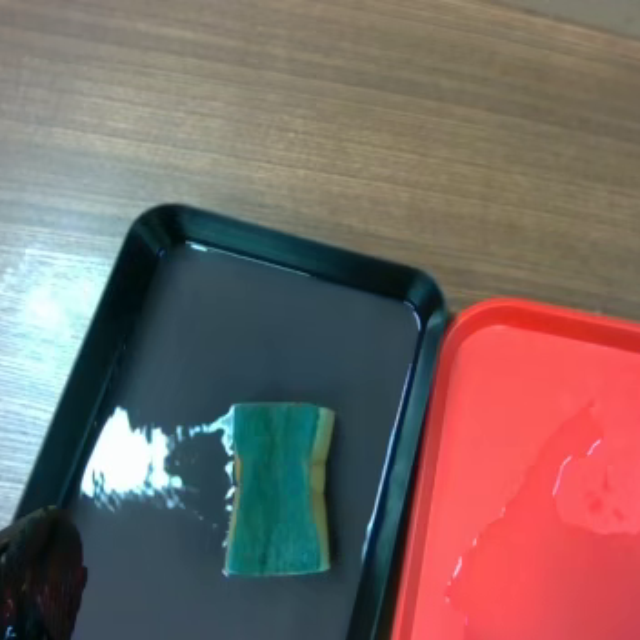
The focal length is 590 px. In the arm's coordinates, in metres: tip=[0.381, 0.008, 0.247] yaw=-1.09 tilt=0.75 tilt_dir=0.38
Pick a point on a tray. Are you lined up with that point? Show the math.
Tray: at (251, 315)
Where the gripper would land, going straight down: (331, 513)
Offset right in the picture ≈ -0.053 m
Offset up in the picture ≈ 0.118 m
Picture right, in the arm's axes = (cos(yaw), sin(yaw)) = (cos(-1.09), sin(-1.09)) = (0.462, -0.887)
Picture up, in the arm's axes = (-sin(yaw), cos(yaw)) = (0.887, 0.462)
Move = offset right · picture right + offset up · picture up = -0.053 · (0.462, -0.887) + 0.118 · (0.887, 0.462) = (0.080, 0.102) m
New position = tip + move = (0.381, 0.008) + (0.080, 0.102) = (0.461, 0.110) m
Distance to move = √(0.080² + 0.102²) = 0.130 m
Lined up (within 0.02 m)? 0.130 ≥ 0.02, so no
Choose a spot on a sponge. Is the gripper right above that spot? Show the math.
Sponge: at (279, 537)
Where the gripper would land, going straight down: (331, 513)
Offset right in the picture ≈ -0.027 m
Offset up in the picture ≈ -0.012 m
Picture right, in the arm's axes = (cos(yaw), sin(yaw)) = (cos(-1.09), sin(-1.09)) = (0.462, -0.887)
Picture up, in the arm's axes = (-sin(yaw), cos(yaw)) = (0.887, 0.462)
Move = offset right · picture right + offset up · picture up = -0.027 · (0.462, -0.887) + (-0.012) · (0.887, 0.462) = (-0.023, 0.018) m
New position = tip + move = (0.381, 0.008) + (-0.023, 0.018) = (0.358, 0.026) m
Distance to move = √((-0.023)² + 0.018²) = 0.029 m
Lined up (within 0.02 m)? 0.029 ≥ 0.02, so no
